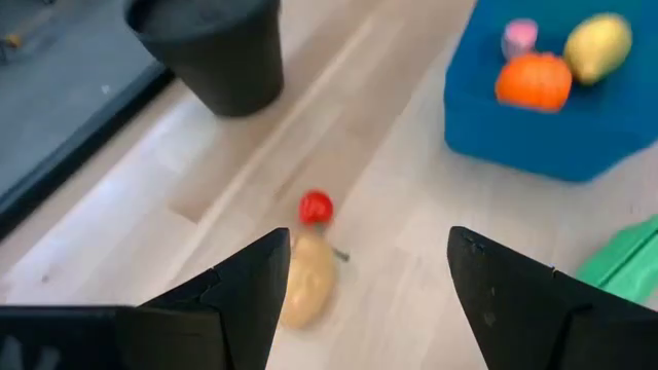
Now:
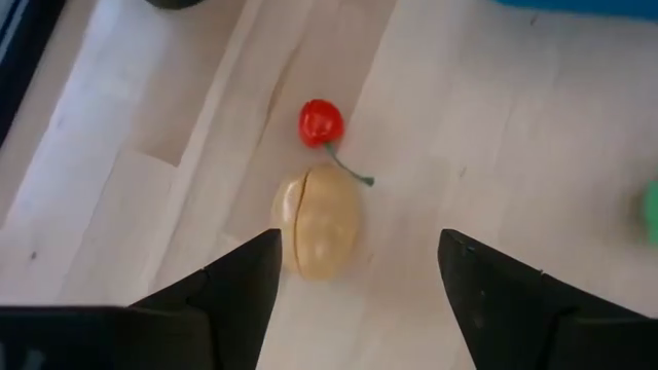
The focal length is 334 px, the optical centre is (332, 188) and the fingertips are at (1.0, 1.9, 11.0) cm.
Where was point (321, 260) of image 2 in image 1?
[296, 310]
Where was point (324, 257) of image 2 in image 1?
[299, 307]
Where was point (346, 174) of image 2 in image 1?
[329, 248]
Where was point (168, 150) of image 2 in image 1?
[193, 211]
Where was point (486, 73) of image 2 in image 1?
[442, 196]
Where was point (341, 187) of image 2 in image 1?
[323, 253]
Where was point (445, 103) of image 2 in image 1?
[411, 211]
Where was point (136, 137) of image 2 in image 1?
[170, 198]
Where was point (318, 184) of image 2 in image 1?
[307, 244]
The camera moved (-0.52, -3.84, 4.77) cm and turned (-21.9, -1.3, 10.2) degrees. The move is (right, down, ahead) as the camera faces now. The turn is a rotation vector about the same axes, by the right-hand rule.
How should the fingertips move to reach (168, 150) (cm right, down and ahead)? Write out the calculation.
In image 1: (193, 211)
Lens distortion: small
Corrected for the turn = (193, 211) rotated by (21.9, 1.3, -10.2) degrees = (192, 106)
Shift in y = 106 - 150 = -44 px
Pixels from centre = 106 - 188 = -82 px
Depth = (focal length · move down - pixels from centre · move ahead) / shift = (334 · (-3.84) - (-82) · 4.77) / (-44) = (-1282.56 - (-391.14)) / (-44) = -891.42 / (-44) = 20.3 cm
Right of the camera = (x - centre x) · depth / focal length = (168 - 332) · 20.3 / 334 = -10.0 cm
Down from the camera = (y - centre y) · depth / focal length = (150 - 188) · 20.3 / 334 = -2.3 cm
From the fingertips = (right, down, depth) - fingertips = (-10.0, -2.3, 20.3) - (1.0, 1.9, 11.0) = (-11.0, -4.2, 9.3) cm
Would the fingertips close on that exact spot? no
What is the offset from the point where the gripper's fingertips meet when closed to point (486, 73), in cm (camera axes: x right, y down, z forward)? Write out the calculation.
In image 1: (442, 196)
Lens distortion: small
Corrected for the turn = (442, 196) rotated by (21.9, 1.3, -10.2) degrees = (447, 40)
Shift in x = 447 - 486 = -39 px
Pixels from centre = 447 - 332 = 115 px
Depth = (focal length · move right - pixels from centre · move ahead) / shift = (334 · (-0.52) - 115 · 4.77) / (-39) = (-173.68 - 548.55) / (-39) = -722.23 / (-39) = 18.5 cm
Right of the camera = (x - centre x) · depth / focal length = (486 - 332) · 18.5 / 334 = 8.5 cm
Down from the camera = (y - centre y) · depth / focal length = (73 - 188) · 18.5 / 334 = -6.4 cm
From the fingertips = (right, down, depth) - fingertips = (8.5, -6.4, 18.5) - (1.0, 1.9, 11.0) = (7.5, -8.3, 7.5) cm
Would the fingertips close on that exact spot? no
